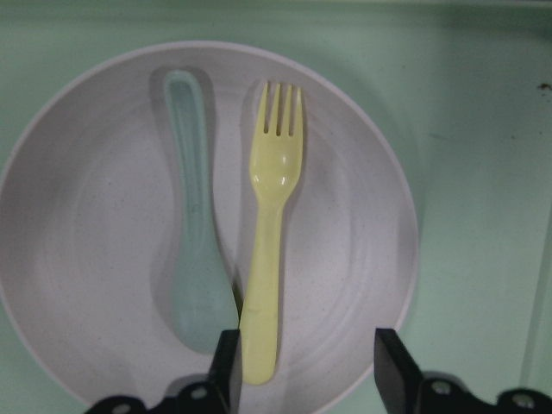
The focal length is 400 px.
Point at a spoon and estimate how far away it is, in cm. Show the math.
Pixel: (203, 304)
Endpoints: (193, 75), (207, 352)
Apparent size = sqrt((207 - 193)^2 + (352 - 75)^2) = 277 px
Physical size: about 14.7 cm
Depth = focal length * physical size / apparent size = 400 * 14.7 / 277 = 21.2 cm
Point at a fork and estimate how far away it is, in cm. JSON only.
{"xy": [277, 147], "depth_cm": 19.3}
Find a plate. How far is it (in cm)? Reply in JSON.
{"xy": [90, 207], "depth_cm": 20.3}
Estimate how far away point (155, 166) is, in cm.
20.0
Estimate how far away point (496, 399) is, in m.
0.103
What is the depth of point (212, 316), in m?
0.218
